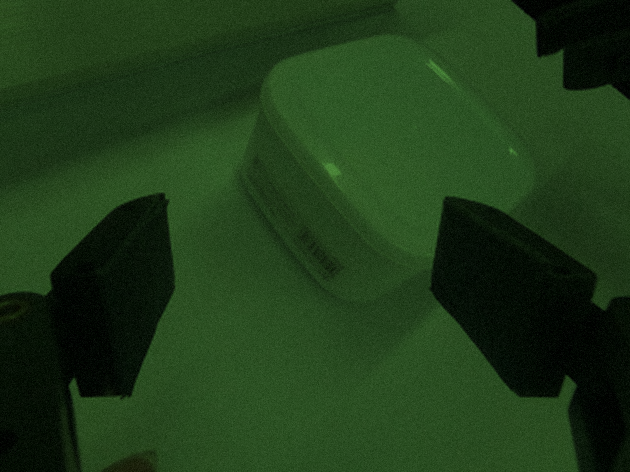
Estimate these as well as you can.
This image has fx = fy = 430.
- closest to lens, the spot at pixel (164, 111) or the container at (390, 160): The container at (390, 160).
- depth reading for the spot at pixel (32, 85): 191mm.
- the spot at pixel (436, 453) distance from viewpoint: 197mm.
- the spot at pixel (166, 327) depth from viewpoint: 174mm.
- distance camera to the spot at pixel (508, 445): 216mm.
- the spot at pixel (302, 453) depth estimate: 173mm.
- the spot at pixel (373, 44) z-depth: 221mm.
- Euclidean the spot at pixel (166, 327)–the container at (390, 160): 118mm.
